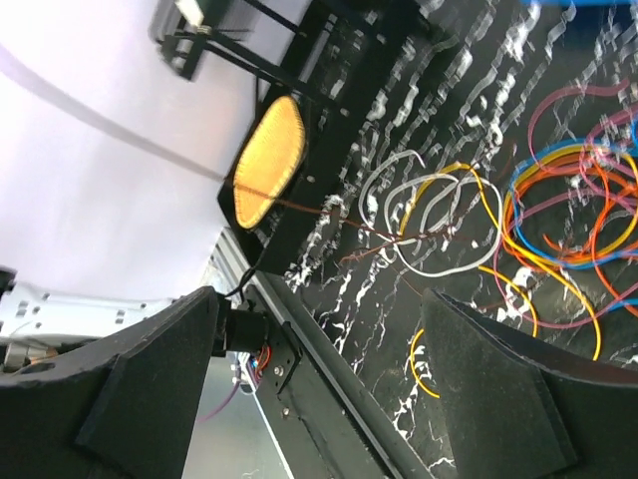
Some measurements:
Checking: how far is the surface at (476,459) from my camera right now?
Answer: 3.8 inches.
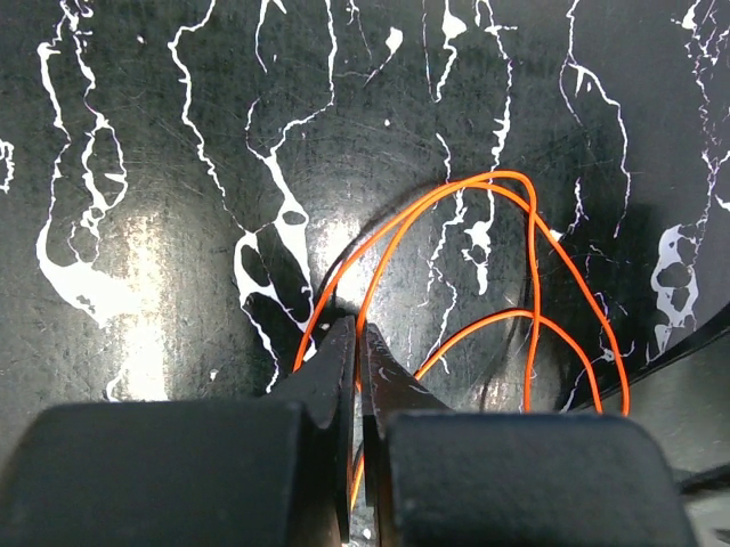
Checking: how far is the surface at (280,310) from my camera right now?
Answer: 5.8 inches.
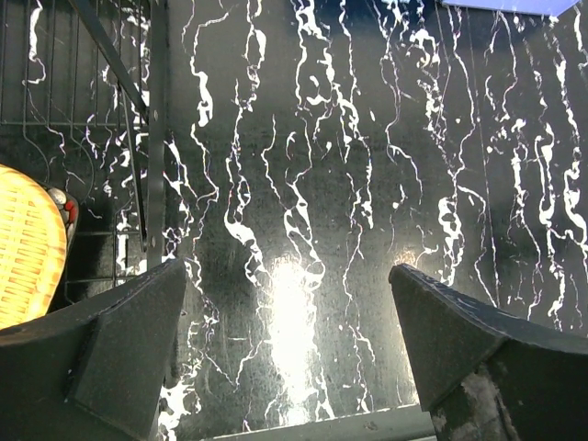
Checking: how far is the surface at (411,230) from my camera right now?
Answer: 14.3 inches.
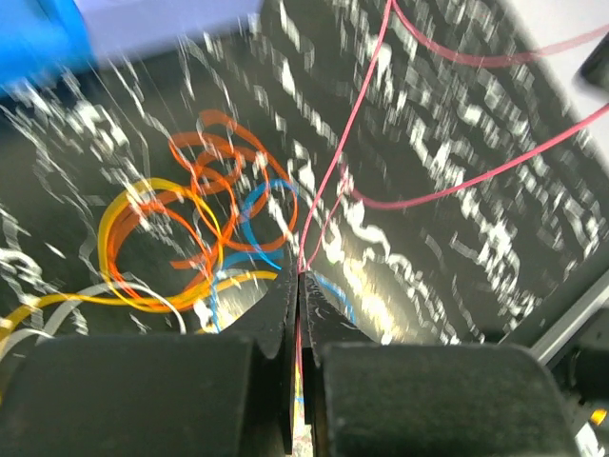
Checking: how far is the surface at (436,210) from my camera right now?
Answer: 16.1 inches.
